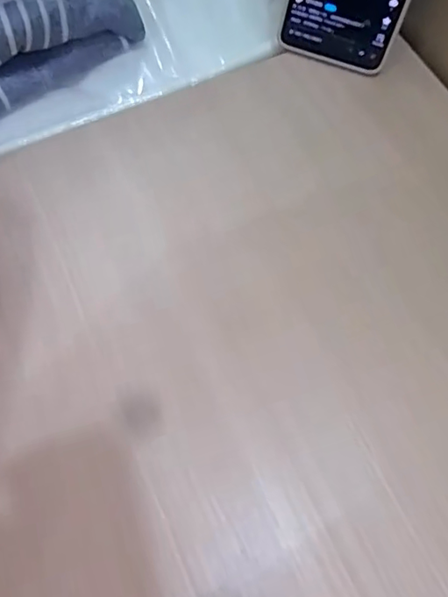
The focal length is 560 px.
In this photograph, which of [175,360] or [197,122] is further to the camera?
[197,122]

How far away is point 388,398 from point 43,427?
0.181m

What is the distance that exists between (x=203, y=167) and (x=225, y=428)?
15.6 centimetres

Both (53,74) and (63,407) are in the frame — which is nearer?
(63,407)

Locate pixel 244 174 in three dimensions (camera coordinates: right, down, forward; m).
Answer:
(0.012, -0.078, 0.342)

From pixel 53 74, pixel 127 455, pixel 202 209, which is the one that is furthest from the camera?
pixel 53 74

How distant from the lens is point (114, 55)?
0.384 metres

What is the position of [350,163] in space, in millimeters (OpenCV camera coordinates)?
(78, -85, 348)

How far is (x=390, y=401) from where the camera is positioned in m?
0.309

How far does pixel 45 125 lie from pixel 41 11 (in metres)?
0.076

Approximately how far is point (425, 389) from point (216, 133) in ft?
0.636

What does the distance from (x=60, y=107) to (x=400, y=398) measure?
28.8 cm

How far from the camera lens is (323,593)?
10.51 inches

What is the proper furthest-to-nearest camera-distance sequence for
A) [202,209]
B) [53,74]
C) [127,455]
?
[53,74], [202,209], [127,455]

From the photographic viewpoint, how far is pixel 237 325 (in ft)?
1.028

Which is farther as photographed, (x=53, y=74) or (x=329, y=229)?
(x=53, y=74)

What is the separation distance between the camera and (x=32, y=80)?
0.367 meters

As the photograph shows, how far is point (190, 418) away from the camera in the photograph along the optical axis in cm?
29.7

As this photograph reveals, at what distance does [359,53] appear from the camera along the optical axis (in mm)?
374

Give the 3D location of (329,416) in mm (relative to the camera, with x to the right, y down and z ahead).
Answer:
(53, 60, 301)

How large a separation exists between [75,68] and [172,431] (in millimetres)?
256

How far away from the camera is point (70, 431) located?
290mm

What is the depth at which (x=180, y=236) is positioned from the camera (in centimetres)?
32.6
